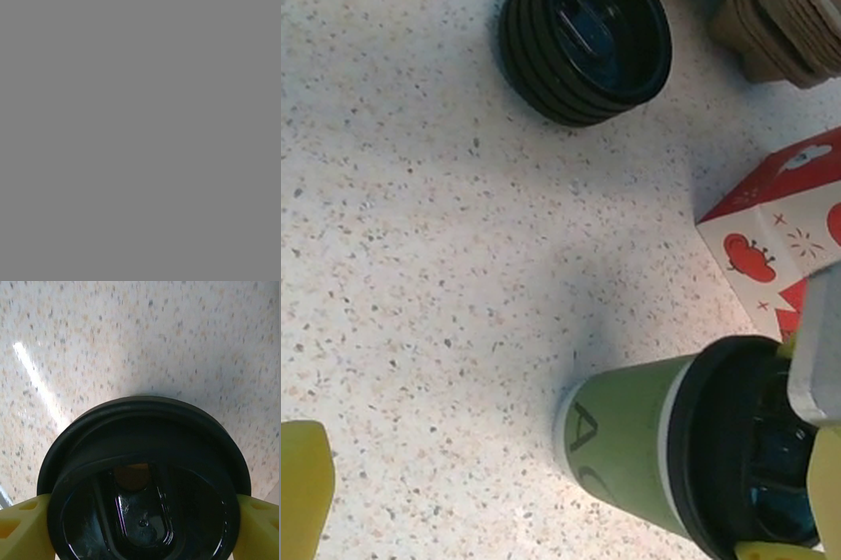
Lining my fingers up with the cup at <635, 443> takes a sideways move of 1.0 inches right.
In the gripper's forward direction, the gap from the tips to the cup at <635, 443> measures 4.4 inches.
